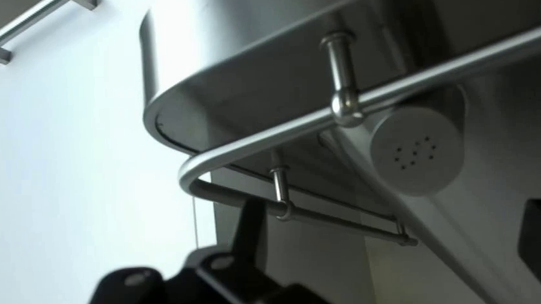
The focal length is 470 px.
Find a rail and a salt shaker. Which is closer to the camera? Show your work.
Rail: pixel (531, 41), depth ≈ 15.3 cm
Salt shaker: pixel (417, 154), depth ≈ 18.7 cm
Comparison: 15.3 < 18.7
Closer: rail
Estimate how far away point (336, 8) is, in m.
0.173
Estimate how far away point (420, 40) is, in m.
0.201
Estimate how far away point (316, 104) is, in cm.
24.5
